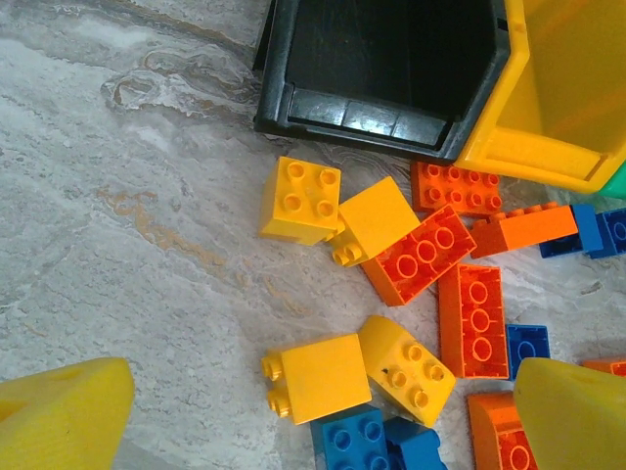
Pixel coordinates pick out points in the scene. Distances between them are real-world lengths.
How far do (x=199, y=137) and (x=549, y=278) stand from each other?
25.4cm

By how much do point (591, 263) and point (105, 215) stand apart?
332 millimetres

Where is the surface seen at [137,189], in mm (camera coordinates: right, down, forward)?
(-92, -23, 194)

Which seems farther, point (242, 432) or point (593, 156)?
point (593, 156)

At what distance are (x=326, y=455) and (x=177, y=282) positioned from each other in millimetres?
109

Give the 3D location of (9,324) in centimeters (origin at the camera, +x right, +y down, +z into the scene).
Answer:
(-13.3, 3.8, 16.4)

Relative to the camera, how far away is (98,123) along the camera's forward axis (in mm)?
195

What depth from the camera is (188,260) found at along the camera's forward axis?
0.195 meters

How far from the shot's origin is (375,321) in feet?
0.701

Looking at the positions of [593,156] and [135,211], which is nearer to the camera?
[135,211]

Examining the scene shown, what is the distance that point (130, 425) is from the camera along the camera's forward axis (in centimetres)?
17.0

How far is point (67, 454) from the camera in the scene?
72mm

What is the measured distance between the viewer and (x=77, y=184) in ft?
0.609

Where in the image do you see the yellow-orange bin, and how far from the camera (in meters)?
(567, 88), 0.285 meters

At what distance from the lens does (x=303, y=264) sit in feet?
0.704

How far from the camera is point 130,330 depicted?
0.587ft

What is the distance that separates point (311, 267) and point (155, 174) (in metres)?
0.097

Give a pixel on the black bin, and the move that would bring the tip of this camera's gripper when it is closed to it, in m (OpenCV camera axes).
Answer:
(391,59), offset (0.050, -0.158, 0.174)

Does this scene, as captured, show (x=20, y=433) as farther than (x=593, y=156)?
No
